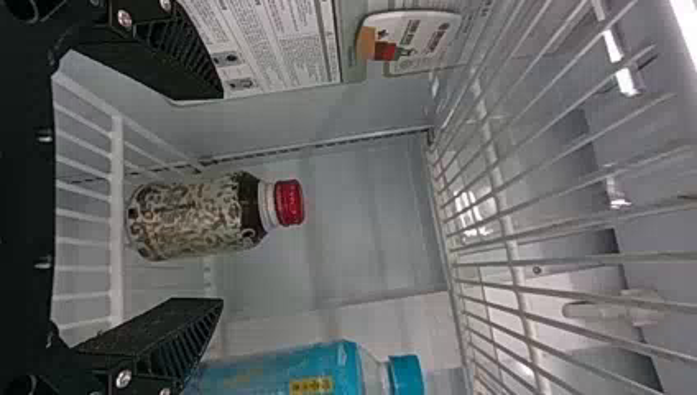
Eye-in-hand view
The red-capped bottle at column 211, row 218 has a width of 5.5 cm.
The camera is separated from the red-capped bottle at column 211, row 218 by 26.4 cm.
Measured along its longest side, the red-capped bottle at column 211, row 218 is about 12.9 cm.
